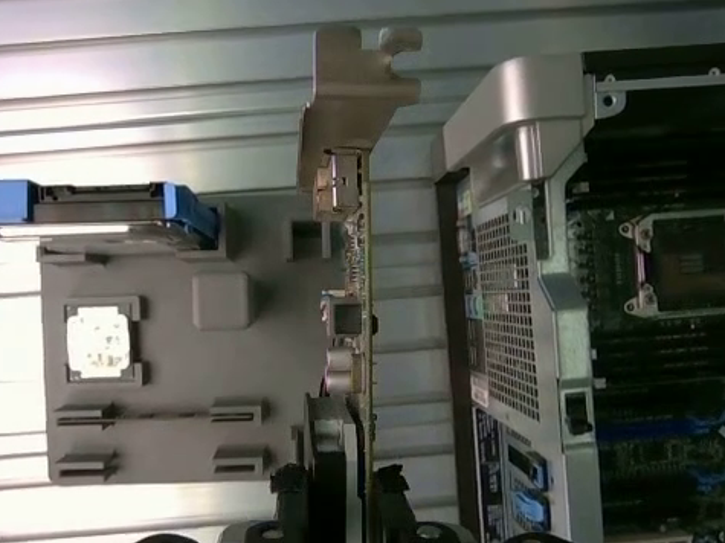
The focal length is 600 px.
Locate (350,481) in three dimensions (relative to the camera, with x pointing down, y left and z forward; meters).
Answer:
(0.049, 0.003, 0.137)

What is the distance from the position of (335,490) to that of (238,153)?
0.350 m

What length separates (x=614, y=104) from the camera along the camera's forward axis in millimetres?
295

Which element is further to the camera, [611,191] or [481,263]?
[611,191]

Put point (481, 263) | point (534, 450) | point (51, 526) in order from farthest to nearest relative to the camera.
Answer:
point (51, 526), point (481, 263), point (534, 450)

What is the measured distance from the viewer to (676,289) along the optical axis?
1.468 ft

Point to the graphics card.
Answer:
[360, 292]

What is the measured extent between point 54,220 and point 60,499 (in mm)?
257

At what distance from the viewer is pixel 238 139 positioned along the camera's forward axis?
0.447m

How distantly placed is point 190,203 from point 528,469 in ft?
0.755

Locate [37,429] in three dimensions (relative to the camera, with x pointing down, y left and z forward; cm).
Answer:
(11.8, 24.4, 42.6)

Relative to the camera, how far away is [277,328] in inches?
17.16

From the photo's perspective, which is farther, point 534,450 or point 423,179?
point 423,179

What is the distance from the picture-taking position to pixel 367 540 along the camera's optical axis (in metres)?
0.135

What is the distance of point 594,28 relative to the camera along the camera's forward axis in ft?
1.545

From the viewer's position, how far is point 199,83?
1.464 feet

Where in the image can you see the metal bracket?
[351, 87]

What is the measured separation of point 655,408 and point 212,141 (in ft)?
1.241

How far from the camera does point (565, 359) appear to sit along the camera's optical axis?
0.285 metres
